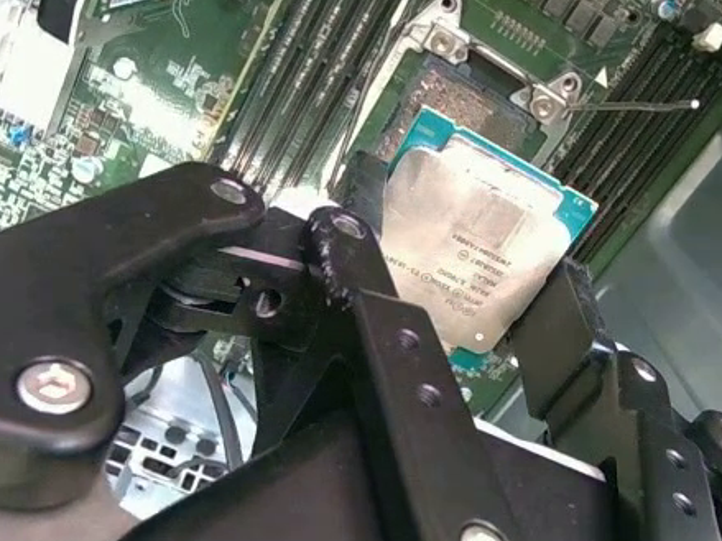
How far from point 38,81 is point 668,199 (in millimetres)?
254

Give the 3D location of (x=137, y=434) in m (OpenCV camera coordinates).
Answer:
(-0.113, 0.084, 0.342)

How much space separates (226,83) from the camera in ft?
0.843

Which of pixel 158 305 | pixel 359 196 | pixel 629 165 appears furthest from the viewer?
pixel 629 165

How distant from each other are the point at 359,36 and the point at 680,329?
160 mm

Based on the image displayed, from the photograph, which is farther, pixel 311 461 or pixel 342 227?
pixel 342 227

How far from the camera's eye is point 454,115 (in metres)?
0.254

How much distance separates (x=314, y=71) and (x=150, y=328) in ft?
0.553

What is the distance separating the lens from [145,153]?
272 mm

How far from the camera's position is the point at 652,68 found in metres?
0.242

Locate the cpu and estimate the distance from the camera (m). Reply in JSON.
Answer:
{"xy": [479, 252], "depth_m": 0.145}

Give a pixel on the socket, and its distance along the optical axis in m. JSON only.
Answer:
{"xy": [462, 86], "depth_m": 0.249}

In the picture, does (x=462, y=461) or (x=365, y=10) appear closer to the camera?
(x=462, y=461)

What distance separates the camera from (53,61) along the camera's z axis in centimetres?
24.8

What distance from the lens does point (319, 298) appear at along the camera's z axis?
0.337 ft

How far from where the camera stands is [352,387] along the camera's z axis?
3.32 inches

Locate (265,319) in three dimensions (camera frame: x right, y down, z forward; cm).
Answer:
(-1.6, 0.8, 11.1)

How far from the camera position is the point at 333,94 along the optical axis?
0.253 meters

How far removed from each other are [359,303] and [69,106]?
0.218 meters
